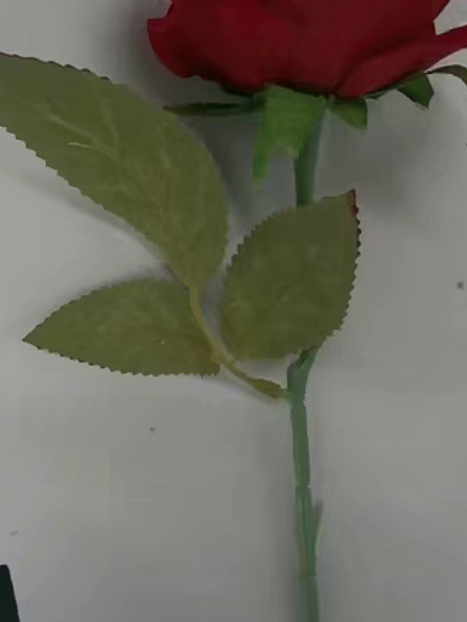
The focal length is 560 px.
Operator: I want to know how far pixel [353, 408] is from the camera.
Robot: Around 18.5 cm
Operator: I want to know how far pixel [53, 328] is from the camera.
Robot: Around 17.0 cm
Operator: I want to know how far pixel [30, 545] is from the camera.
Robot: Around 19.1 cm
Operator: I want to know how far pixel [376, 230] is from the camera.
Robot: Around 17.0 cm
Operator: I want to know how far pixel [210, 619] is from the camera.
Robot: Around 20.4 cm
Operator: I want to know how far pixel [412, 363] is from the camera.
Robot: Around 18.2 cm
